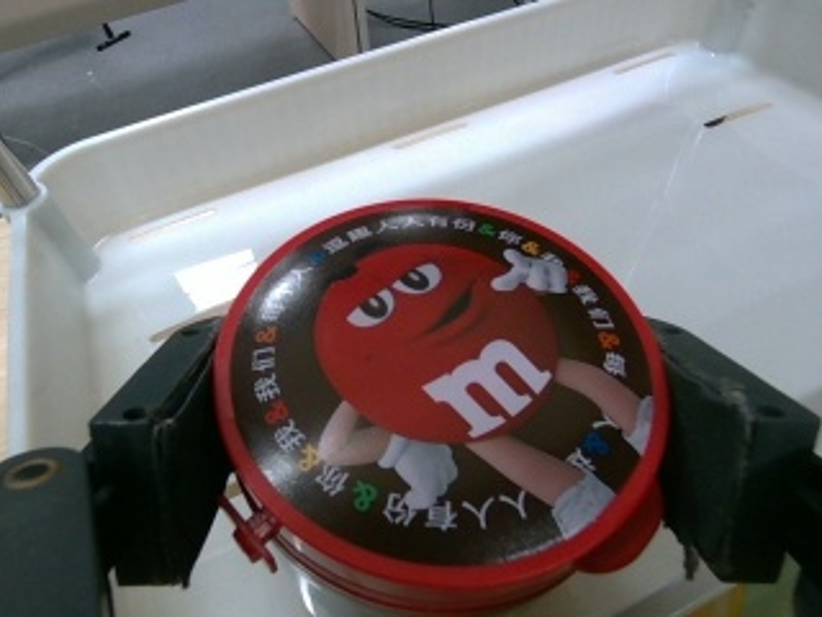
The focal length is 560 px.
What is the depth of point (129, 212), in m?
0.219
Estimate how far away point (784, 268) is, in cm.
18.5
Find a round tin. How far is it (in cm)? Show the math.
Location: (437, 371)
Opposite edges: (219, 406), (664, 406)
Apparent size = 664 - 219 = 445 px
True size ~ 6.1 cm
Distance = focal length * true size / apparent size = 560 * 6.1 / 445 = 7.7 cm
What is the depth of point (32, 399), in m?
0.134
